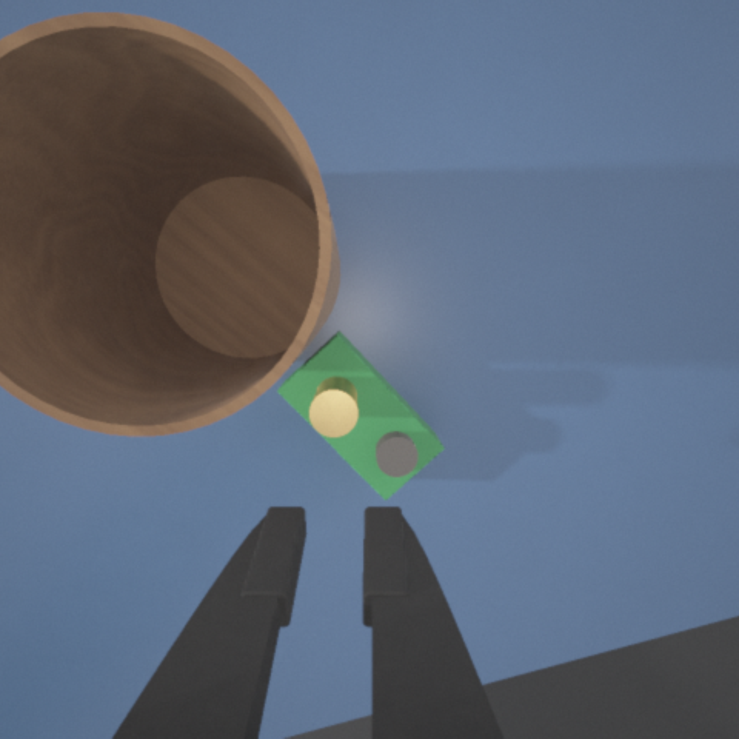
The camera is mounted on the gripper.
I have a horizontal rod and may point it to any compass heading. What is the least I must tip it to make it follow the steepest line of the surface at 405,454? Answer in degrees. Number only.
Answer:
0
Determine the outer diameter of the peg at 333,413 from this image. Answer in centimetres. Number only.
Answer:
1.7
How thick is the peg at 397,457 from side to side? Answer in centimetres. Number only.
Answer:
1.7
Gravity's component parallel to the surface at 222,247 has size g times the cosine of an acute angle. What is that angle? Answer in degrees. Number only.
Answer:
90
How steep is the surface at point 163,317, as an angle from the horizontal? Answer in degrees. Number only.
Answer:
88
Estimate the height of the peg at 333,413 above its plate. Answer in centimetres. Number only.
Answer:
2.8
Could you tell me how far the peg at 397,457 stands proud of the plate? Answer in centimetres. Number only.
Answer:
0.8
